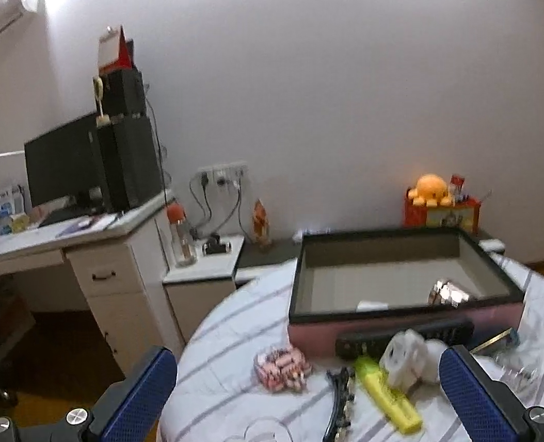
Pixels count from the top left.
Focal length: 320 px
How far does the camera sit from point (x=313, y=268)?
Approx. 52 centimeters.

Tell me how far into the scene point (x=415, y=130) sits, measured from the camera.
Approx. 135 centimeters.

depth of point (x=216, y=57)
Approx. 129 centimeters.

Report the depth value at point (x=320, y=132).
Approx. 138 centimeters.

Point (x=311, y=269) is less than 70 centimeters from camera, true?
Yes.

